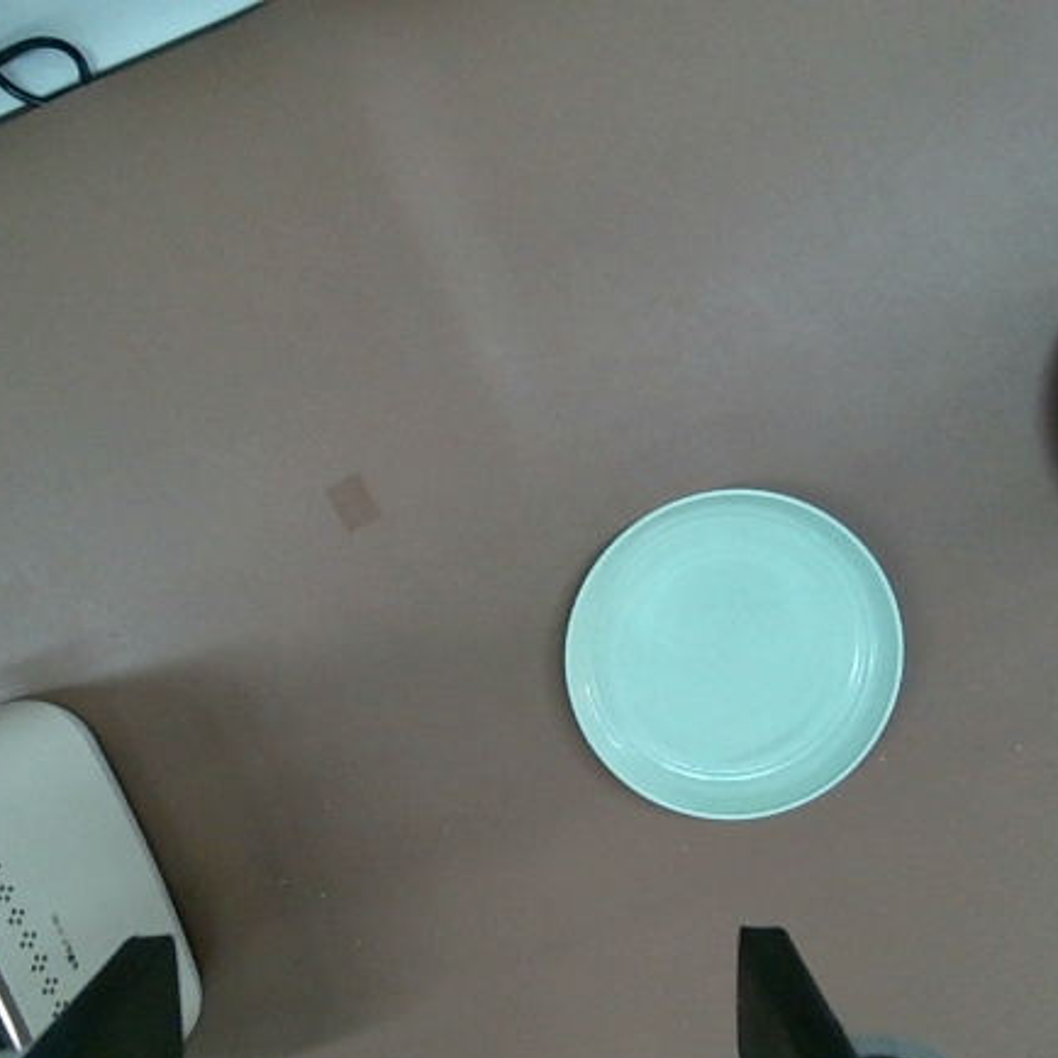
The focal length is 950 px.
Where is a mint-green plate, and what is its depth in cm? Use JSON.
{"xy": [737, 622], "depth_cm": 57.1}
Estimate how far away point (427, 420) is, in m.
0.570
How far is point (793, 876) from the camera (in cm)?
59.9
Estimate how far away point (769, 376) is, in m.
0.558
